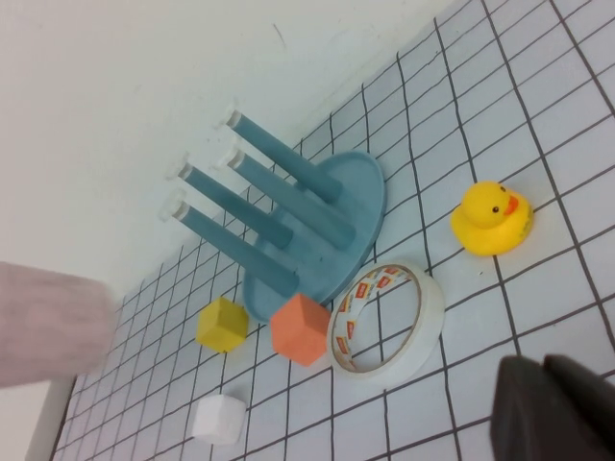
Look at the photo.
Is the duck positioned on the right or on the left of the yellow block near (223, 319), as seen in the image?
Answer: Right
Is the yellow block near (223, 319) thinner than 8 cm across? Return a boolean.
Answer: True
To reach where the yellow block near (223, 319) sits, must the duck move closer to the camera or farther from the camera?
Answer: Farther
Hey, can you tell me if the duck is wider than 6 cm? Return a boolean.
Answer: False
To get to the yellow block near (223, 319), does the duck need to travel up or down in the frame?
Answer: Down
